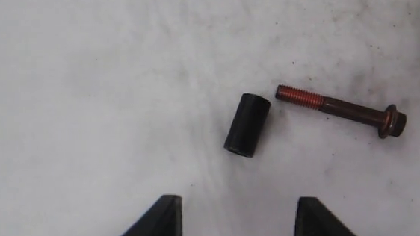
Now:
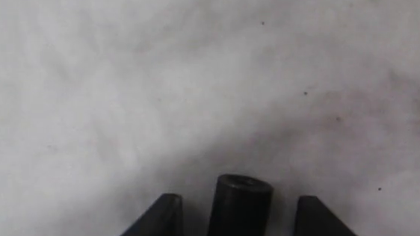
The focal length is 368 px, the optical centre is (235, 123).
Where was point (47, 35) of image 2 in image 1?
[165, 16]
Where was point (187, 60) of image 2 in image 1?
[234, 39]
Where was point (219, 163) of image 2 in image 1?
[242, 93]
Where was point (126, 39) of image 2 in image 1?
[205, 24]
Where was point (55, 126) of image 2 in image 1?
[160, 60]
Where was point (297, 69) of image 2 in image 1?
[289, 52]
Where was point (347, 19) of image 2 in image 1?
[317, 32]
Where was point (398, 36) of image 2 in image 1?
[342, 44]
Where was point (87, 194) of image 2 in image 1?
[169, 98]
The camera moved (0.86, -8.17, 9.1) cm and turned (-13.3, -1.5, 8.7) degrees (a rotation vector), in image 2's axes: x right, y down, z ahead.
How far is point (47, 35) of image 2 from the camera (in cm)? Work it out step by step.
Same point in image 1: (165, 16)
Lens distortion: small
Corrected for the turn = (165, 16) rotated by (13.3, 1.5, -8.7) degrees = (145, -71)
Parallax in y = -71 - 35 = -106 px
Pixels from centre = -71 - 123 = -194 px
Depth = (focal length * move down - pixels from centre * move ahead) / parallax = (368 * (-8.17) - (-194) * 9.1) / (-106) = (-3006.56 - (-1765.4)) / (-106) = -1241.16 / (-106) = 11.7 cm
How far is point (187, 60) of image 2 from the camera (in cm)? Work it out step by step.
Same point in image 1: (234, 39)
Lens distortion: small
Corrected for the turn = (234, 39) rotated by (13.3, 1.5, -8.7) degrees = (223, -57)
Parallax in y = -57 - 60 = -117 px
Pixels from centre = -57 - 123 = -180 px
Depth = (focal length * move down - pixels from centre * move ahead) / parallax = (368 * (-8.17) - (-180) * 9.1) / (-117) = (-3006.56 - (-1638)) / (-117) = -1368.56 / (-117) = 11.7 cm
